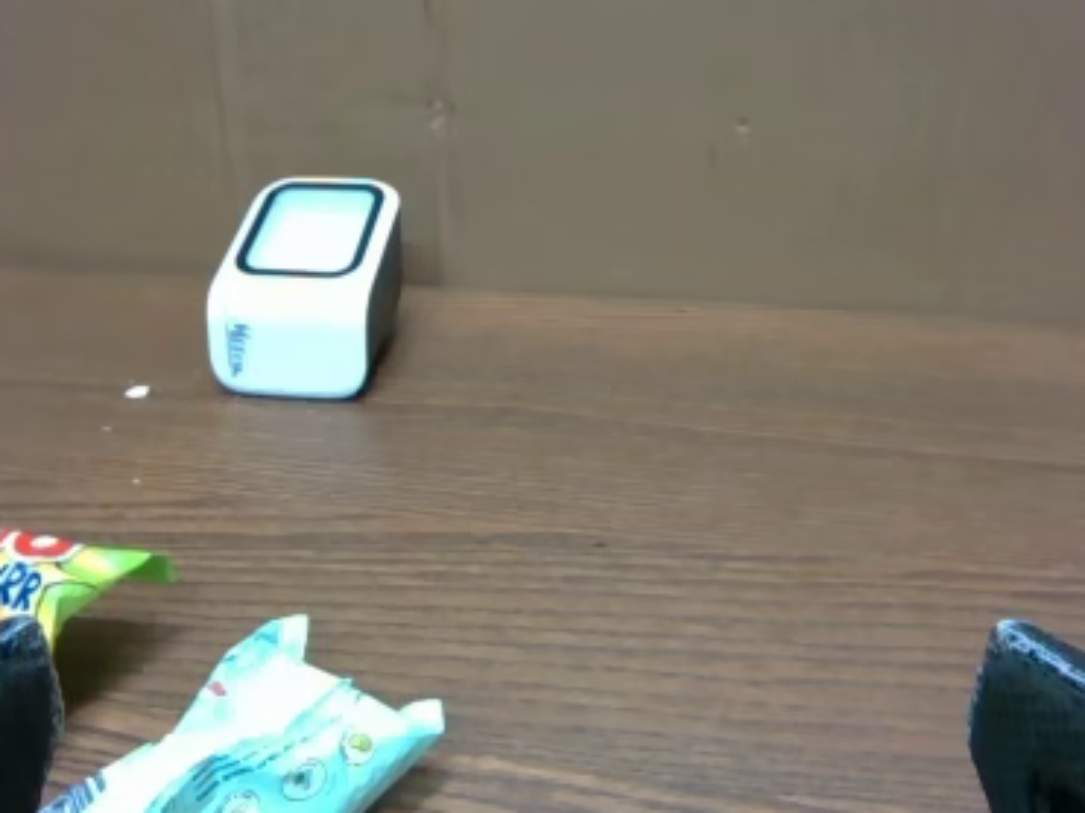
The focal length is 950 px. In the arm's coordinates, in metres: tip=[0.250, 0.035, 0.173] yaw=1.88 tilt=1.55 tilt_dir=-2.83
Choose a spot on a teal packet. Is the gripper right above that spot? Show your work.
Teal packet: at (288, 750)
Where the gripper would land: below the image
Error right in the image ≈ -0.064 m
Error up in the image ≈ 0.113 m
Image right, in the arm's axes = (cos(yaw), sin(yaw)) = (cos(1.88), sin(1.88)) = (-0.304, 0.953)
Image up, in the arm's axes = (-sin(yaw), cos(yaw)) = (-0.953, -0.304)
Move = error right × image right + error up × image up = -0.064 × (-0.304, 0.953) + 0.113 × (-0.953, -0.304) = (-0.088, -0.095) m
New position = tip + move = (0.250, 0.035) + (-0.088, -0.095) = (0.162, -0.060) m
Distance to move = √((-0.088)² + (-0.095)²) = 0.129 m
Lined up (within 0.02 m)? 0.129 ≥ 0.02, so no
